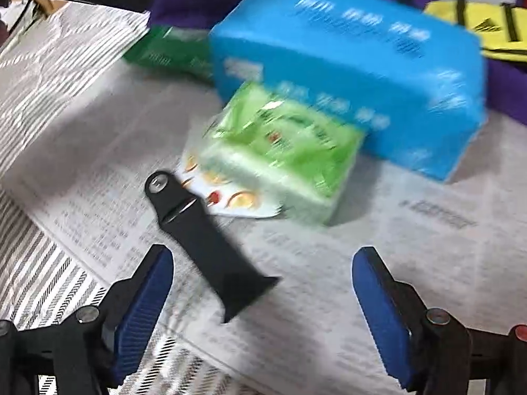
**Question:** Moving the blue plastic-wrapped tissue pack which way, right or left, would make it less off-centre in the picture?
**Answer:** left

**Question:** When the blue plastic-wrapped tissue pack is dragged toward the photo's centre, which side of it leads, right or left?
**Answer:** left

